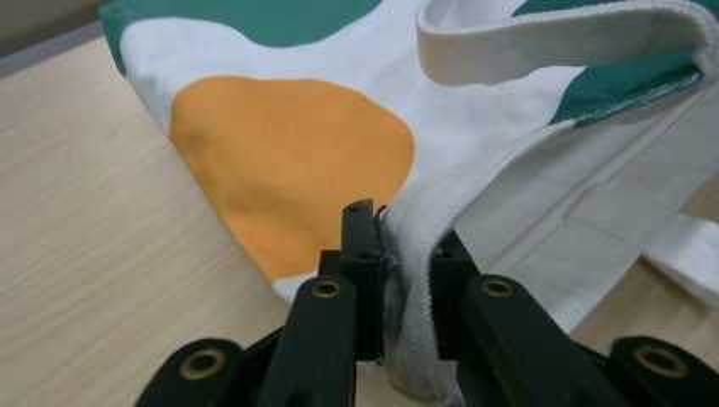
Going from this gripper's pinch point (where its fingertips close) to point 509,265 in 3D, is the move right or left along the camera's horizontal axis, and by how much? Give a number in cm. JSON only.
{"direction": "right", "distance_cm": 5.3}

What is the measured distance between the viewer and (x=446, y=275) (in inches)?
2.96

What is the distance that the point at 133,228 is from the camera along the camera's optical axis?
0.711 feet

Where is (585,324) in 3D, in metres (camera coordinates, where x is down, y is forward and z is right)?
(0.050, 0.150, 0.093)

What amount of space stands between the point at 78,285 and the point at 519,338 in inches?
8.81

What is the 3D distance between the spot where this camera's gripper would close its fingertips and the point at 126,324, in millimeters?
147

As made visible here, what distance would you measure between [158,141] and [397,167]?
184 mm

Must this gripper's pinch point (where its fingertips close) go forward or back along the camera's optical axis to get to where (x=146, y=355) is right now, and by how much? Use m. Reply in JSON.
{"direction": "forward", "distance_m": 0.052}

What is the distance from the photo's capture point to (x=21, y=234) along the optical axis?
0.223m

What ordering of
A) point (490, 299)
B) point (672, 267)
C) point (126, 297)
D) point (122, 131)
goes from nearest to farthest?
point (490, 299) → point (672, 267) → point (126, 297) → point (122, 131)

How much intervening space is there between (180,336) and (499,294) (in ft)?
0.512

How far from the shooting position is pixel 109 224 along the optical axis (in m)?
0.220

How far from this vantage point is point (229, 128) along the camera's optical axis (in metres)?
0.204

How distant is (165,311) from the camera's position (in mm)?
179

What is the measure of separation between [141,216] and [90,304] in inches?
2.24

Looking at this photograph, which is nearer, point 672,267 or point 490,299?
point 490,299

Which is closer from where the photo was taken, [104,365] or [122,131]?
[104,365]

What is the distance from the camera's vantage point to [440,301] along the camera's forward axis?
3.01 inches

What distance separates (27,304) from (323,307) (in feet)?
0.698

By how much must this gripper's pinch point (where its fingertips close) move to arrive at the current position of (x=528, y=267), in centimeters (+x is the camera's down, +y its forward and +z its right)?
(1.9, 3.8, 6.0)

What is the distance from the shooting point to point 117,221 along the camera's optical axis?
0.727 ft

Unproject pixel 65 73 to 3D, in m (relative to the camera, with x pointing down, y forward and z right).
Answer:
(-0.125, 0.352, -0.284)

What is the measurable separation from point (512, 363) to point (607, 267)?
0.418 ft

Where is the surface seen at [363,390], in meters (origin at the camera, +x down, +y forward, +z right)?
(0.073, 0.143, 0.002)

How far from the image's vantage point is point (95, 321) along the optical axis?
0.180 metres

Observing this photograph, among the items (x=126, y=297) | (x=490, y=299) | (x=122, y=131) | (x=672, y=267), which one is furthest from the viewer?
(x=122, y=131)
